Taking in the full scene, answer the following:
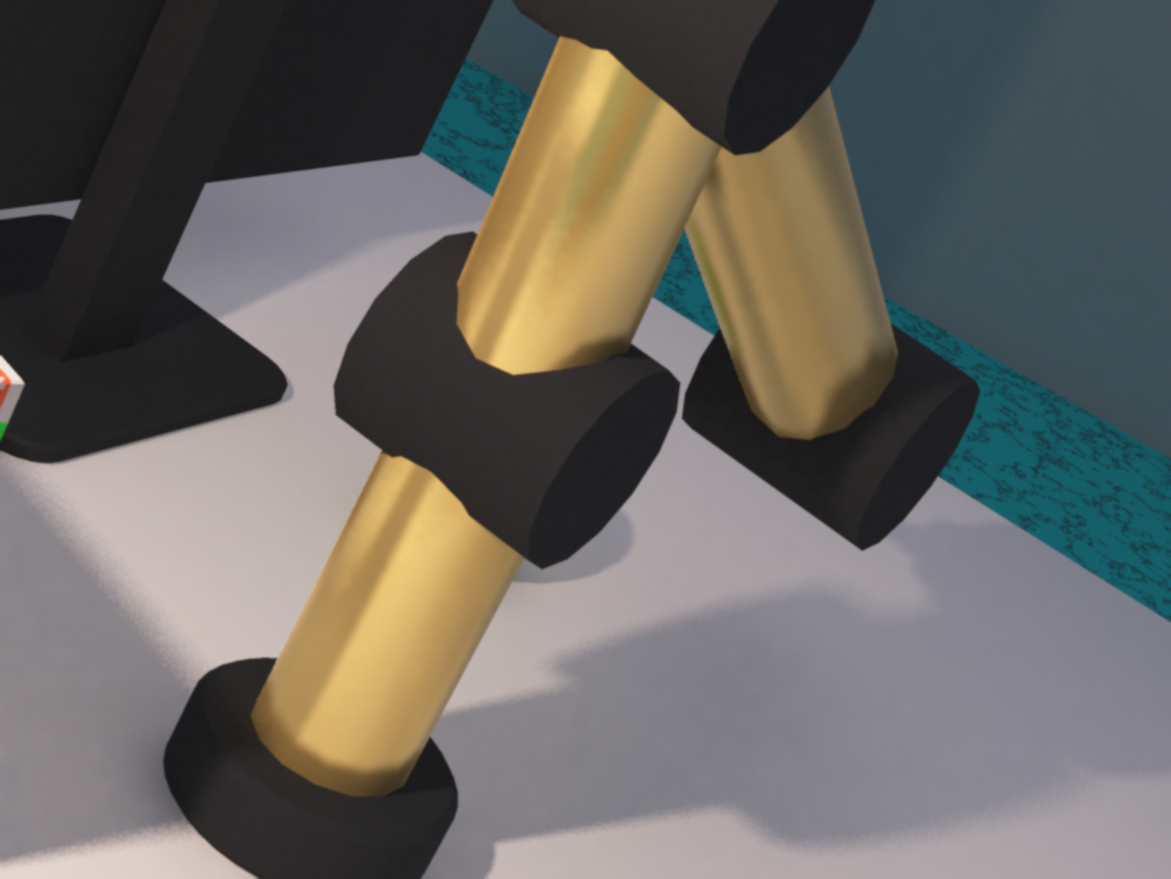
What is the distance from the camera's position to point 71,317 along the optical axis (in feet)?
4.01

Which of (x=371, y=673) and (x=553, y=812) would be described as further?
(x=553, y=812)

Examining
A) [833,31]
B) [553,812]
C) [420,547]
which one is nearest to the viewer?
[833,31]

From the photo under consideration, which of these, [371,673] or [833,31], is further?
[371,673]

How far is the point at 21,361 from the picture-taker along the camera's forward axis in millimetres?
1210

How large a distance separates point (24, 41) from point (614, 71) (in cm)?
35.7

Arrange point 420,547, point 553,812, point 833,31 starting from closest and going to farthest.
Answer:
point 833,31, point 420,547, point 553,812

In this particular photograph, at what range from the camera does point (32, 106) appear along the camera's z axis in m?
1.13

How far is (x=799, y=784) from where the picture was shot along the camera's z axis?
1.23 m

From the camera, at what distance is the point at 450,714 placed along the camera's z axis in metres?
1.13

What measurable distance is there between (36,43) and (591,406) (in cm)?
35.5

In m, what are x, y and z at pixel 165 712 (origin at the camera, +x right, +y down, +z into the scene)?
(-0.166, 0.108, 1.034)

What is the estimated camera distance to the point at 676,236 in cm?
89.0

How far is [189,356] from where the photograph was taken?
1.30 metres

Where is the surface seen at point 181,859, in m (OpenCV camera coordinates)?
(-0.147, 0.153, 0.956)

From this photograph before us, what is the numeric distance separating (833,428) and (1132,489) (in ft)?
10.05

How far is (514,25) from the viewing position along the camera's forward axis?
4334 mm

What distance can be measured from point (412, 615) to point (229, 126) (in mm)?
370

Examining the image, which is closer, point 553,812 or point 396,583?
point 396,583

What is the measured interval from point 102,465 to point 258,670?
0.655ft

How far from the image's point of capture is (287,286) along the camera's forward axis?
145.4 centimetres

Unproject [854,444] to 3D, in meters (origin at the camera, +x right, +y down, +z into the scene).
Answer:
(0.108, 0.002, 1.051)

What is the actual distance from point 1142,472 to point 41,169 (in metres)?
3.16
